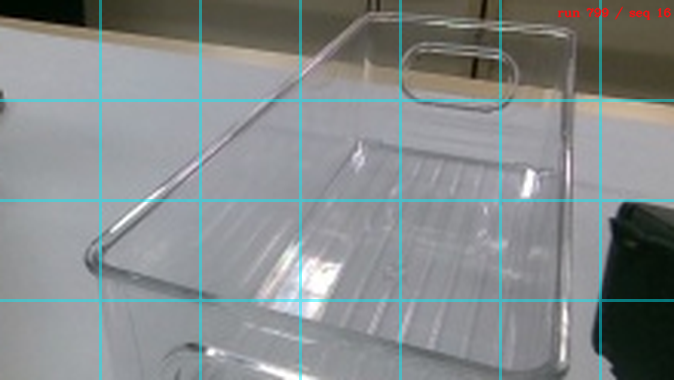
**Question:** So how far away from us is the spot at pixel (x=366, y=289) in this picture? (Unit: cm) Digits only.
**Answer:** 26.4

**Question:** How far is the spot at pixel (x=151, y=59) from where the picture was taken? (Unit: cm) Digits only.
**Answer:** 50.2

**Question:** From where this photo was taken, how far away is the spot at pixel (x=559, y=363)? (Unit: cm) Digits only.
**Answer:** 12.2

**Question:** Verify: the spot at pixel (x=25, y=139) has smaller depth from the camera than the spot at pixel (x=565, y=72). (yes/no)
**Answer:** No.

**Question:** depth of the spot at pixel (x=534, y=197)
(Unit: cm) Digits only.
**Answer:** 33.5

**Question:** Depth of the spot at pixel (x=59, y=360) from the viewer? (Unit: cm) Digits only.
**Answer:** 21.3

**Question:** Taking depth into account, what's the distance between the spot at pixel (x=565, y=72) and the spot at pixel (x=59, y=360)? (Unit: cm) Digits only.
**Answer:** 22.1

